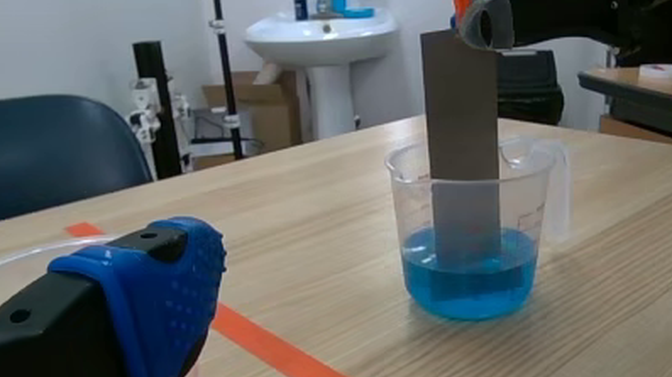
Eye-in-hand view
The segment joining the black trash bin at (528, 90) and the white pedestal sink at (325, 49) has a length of 28.7 inches.
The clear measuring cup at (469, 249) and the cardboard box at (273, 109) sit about 91.5 inches from each other.
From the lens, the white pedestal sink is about 92.5 inches away.
